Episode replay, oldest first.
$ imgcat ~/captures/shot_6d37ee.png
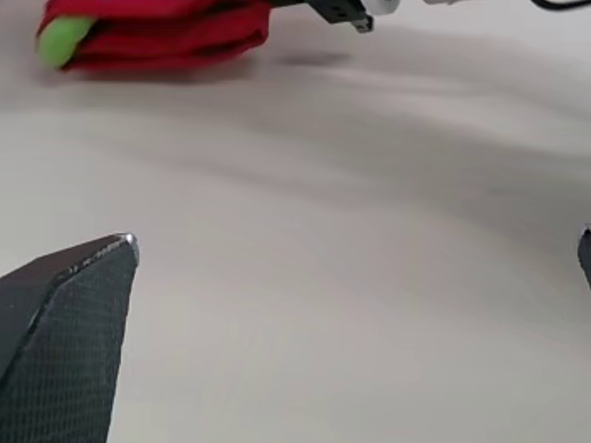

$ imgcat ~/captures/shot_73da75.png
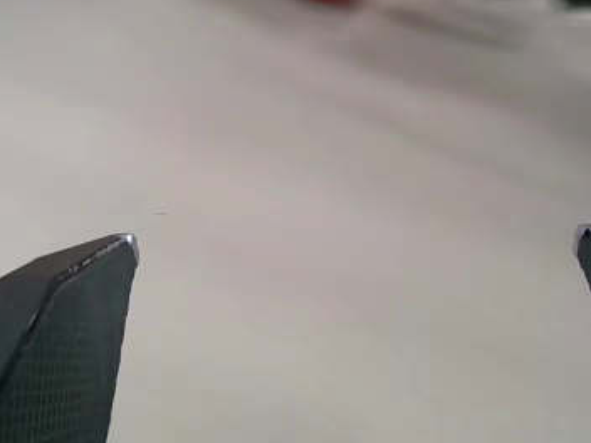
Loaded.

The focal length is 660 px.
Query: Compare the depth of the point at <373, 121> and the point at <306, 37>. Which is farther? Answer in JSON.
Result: {"value": "point at <306, 37>"}
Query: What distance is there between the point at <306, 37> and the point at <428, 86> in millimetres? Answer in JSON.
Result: {"value_mm": 83}
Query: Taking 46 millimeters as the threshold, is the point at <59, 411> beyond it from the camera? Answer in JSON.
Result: {"value": true}
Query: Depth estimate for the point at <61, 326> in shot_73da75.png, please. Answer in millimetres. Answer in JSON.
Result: {"value_mm": 74}
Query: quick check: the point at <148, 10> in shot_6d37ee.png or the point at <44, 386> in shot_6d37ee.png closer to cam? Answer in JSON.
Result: {"value": "point at <44, 386> in shot_6d37ee.png"}
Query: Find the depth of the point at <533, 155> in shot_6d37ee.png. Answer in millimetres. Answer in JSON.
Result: {"value_mm": 376}
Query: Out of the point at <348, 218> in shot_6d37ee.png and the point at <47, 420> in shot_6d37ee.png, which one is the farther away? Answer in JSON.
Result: {"value": "point at <348, 218> in shot_6d37ee.png"}
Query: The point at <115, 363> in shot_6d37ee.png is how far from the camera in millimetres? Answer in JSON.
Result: {"value_mm": 93}
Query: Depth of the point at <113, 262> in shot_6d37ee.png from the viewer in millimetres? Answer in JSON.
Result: {"value_mm": 94}
